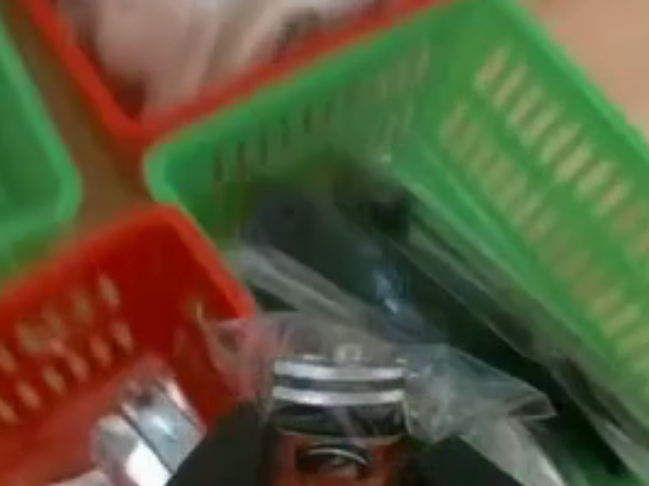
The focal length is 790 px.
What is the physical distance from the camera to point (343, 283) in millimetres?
201

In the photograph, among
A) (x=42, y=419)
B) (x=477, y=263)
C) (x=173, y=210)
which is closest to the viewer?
(x=173, y=210)

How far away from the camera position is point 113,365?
8.07 inches

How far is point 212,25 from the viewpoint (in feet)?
0.67

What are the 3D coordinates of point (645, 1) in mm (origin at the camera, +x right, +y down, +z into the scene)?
(120, -91, 313)

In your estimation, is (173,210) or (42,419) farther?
(42,419)

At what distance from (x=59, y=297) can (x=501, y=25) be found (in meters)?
0.14

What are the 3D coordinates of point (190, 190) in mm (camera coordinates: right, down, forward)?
(-33, -13, 193)

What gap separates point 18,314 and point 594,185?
6.00 inches

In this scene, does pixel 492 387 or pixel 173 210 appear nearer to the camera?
pixel 173 210

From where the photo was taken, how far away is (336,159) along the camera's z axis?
0.23 meters

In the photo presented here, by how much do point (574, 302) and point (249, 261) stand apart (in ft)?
0.35

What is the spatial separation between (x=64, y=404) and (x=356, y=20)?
12.6 cm

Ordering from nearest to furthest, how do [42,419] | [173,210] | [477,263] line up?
[173,210] < [42,419] < [477,263]

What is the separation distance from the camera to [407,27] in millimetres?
211

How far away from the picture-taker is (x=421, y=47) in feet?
0.73

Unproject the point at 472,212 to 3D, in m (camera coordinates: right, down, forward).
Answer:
(0.046, -0.009, 0.253)

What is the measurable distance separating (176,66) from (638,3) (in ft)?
0.62

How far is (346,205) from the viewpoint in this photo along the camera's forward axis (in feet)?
0.70

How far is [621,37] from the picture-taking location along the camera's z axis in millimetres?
303

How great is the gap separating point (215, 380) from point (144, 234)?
0.04m

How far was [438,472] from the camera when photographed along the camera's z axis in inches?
3.23
